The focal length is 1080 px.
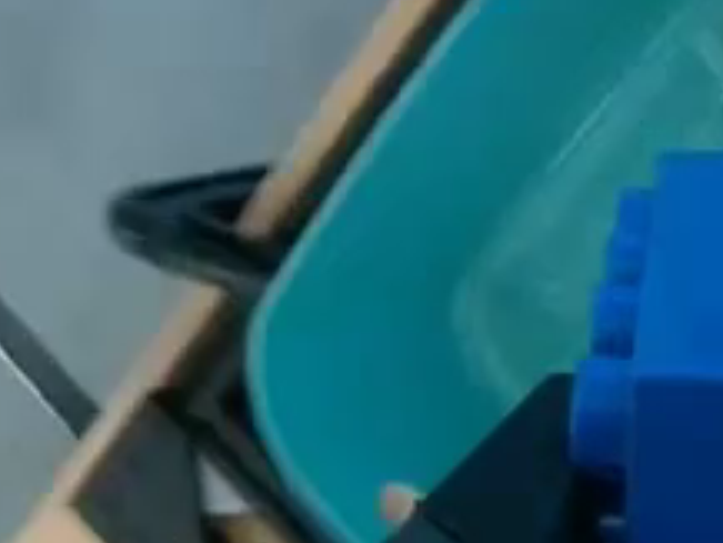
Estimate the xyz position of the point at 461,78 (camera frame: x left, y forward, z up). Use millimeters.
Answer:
(-23, 247, 44)

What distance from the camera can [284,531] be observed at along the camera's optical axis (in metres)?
0.366

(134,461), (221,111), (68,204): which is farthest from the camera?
(68,204)

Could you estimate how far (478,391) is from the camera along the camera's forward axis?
0.316m

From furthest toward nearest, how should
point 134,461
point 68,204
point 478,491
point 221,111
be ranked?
point 68,204
point 221,111
point 134,461
point 478,491

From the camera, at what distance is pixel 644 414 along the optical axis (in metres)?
0.075

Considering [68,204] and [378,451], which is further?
[68,204]

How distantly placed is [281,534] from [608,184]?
0.161 meters

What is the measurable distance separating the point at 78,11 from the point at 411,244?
50.03 inches

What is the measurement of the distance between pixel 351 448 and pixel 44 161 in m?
1.328

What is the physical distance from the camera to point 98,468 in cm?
39.9

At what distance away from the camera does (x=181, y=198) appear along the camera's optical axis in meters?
0.358

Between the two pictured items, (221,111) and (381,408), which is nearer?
(381,408)

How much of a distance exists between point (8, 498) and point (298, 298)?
4.985 feet

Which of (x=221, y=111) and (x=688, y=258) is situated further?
(x=221, y=111)

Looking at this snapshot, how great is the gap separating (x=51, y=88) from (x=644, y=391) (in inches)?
59.50

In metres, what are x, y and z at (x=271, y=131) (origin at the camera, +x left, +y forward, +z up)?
(0.100, 1.336, 0.167)

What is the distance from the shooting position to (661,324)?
3.24 inches

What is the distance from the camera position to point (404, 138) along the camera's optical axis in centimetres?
25.1

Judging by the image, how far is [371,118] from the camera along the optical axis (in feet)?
1.036

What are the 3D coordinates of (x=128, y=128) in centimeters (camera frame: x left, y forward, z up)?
(28.3, 145.2, 18.2)

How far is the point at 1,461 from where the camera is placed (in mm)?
1674
